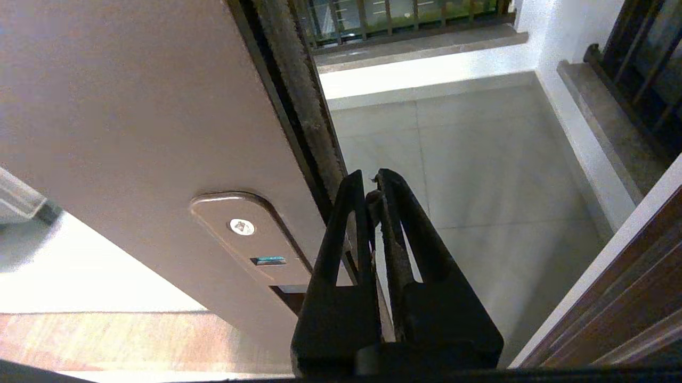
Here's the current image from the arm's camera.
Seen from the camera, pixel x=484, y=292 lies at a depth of 1.27 m.
